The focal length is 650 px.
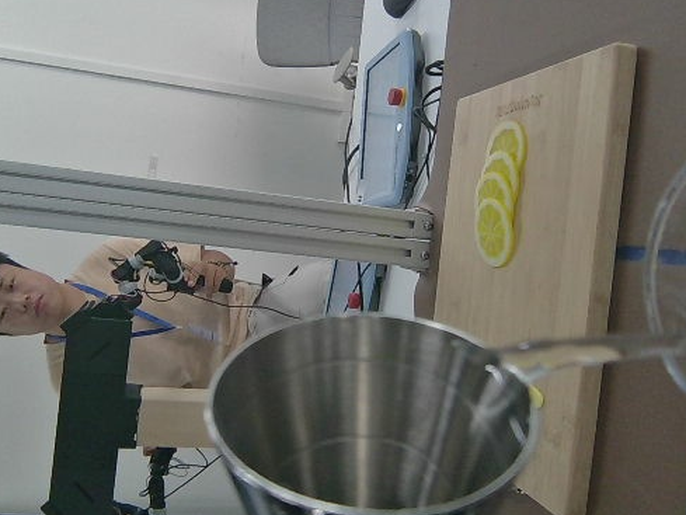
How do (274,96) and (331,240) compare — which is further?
(274,96)

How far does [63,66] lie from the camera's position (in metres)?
2.397

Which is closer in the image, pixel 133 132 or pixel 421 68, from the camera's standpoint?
pixel 421 68

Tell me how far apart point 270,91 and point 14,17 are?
1.000m

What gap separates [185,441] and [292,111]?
5.531 feet

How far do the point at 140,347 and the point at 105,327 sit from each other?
0.526 metres

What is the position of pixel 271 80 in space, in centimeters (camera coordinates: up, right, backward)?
(72.4, -29.3, -263.3)

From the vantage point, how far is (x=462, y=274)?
0.630 meters

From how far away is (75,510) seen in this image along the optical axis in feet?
4.068

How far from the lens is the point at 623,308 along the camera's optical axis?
0.447 metres

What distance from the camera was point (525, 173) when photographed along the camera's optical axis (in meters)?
0.541

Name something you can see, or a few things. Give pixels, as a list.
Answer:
- jigger [373, 424]

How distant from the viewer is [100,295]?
5.832 feet

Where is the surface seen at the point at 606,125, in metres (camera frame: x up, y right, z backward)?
(0.090, 0.179, -0.452)

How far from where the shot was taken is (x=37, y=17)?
2.370 m

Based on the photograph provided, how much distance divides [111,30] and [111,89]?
0.752 ft

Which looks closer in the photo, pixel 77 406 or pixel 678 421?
pixel 678 421

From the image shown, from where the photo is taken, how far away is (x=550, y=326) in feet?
1.617
